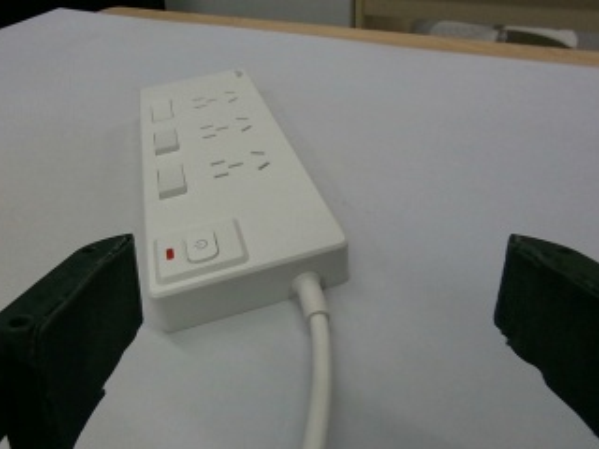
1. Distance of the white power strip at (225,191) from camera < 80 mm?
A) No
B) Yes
A)
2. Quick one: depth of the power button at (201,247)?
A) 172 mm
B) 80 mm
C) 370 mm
A)
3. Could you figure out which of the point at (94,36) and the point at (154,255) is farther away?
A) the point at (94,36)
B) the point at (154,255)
A)
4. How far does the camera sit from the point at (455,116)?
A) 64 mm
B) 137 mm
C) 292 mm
C)
